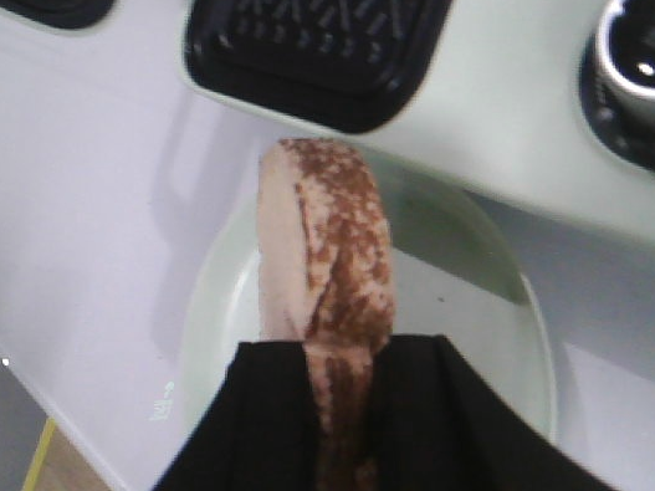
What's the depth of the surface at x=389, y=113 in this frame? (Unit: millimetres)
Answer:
It's about 201 mm away.
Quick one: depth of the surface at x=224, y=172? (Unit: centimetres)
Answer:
About 34.7 cm from the camera.
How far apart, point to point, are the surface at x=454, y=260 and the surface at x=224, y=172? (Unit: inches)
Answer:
About 6.3 in.
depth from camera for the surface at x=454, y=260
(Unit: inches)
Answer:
The depth is 9.4 in.
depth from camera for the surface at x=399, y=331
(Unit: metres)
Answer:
It's about 0.251 m away.
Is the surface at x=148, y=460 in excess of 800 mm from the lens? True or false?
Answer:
False
